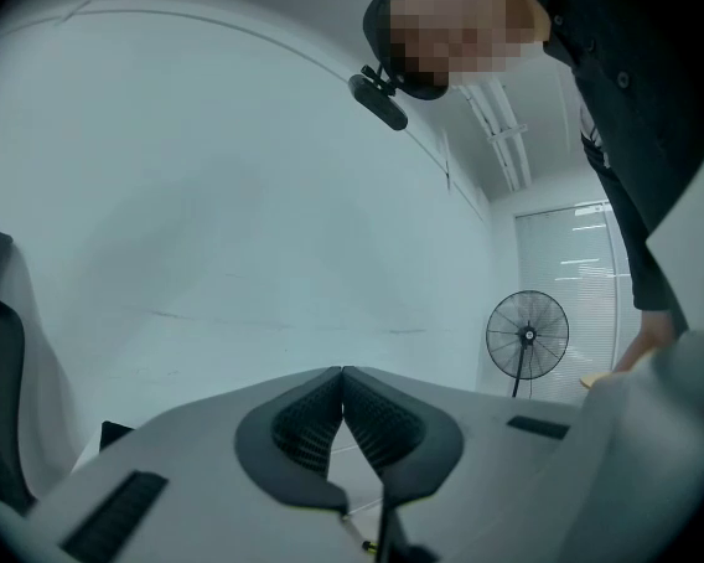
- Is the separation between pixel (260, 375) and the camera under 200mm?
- no
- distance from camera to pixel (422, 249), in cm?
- Depth: 86.7cm.
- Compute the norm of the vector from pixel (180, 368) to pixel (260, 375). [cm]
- That's roughly 18.7cm.
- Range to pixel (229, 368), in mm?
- 360mm from the camera.
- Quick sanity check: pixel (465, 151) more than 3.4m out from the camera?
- no
